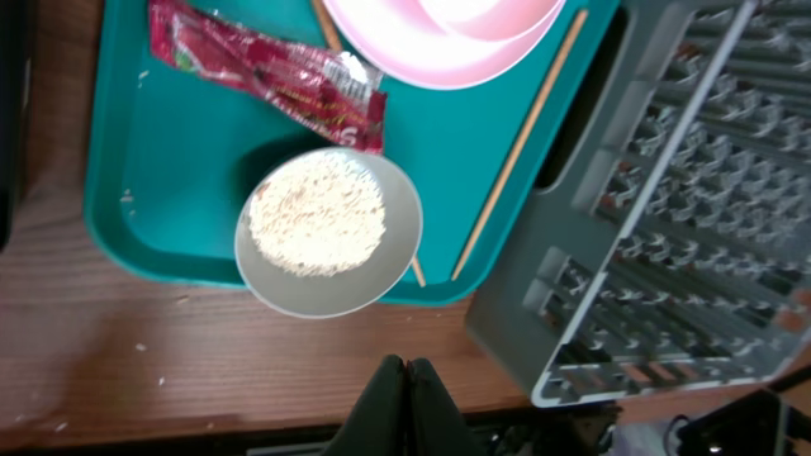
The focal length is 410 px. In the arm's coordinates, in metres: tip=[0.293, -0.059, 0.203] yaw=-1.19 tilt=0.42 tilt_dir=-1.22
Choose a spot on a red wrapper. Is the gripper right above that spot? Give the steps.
Red wrapper: at (313, 81)
Where the gripper would land: (275, 146)
Error right in the image: about 0.024 m
Error up in the image: about 0.042 m
Image right, in the arm's axes = (cos(yaw), sin(yaw)) = (cos(-1.19), sin(-1.19)) = (0.372, -0.928)
Image up, in the arm's axes = (-sin(yaw), cos(yaw)) = (0.928, 0.372)
Move = error right * image right + error up * image up = 0.024 * (0.372, -0.928) + 0.042 * (0.928, 0.372) = (0.048, -0.007) m
Target = tip + move = (0.293, -0.059) + (0.048, -0.007) = (0.341, -0.066) m
Length of the move = sqrt(0.048^2 + (-0.007)^2) = 0.049 m
Lined up (within 0.02 m)? 0.049 >= 0.02, so no
